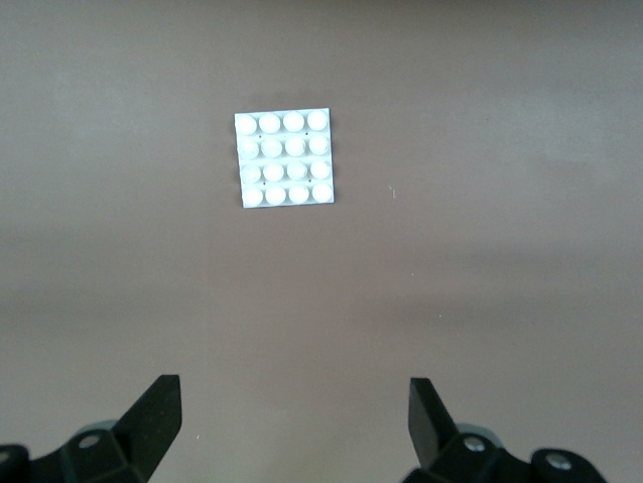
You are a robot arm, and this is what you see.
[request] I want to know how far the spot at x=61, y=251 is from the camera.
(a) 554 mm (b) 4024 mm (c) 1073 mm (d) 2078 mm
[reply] (a)
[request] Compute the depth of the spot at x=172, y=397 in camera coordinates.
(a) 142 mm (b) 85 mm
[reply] (a)
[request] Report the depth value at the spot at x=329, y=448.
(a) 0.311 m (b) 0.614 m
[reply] (b)
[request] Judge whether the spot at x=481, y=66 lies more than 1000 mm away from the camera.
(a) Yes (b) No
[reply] (b)
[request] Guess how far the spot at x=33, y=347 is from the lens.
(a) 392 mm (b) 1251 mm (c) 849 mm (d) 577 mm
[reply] (d)
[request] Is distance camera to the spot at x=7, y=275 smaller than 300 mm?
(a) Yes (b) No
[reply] (b)
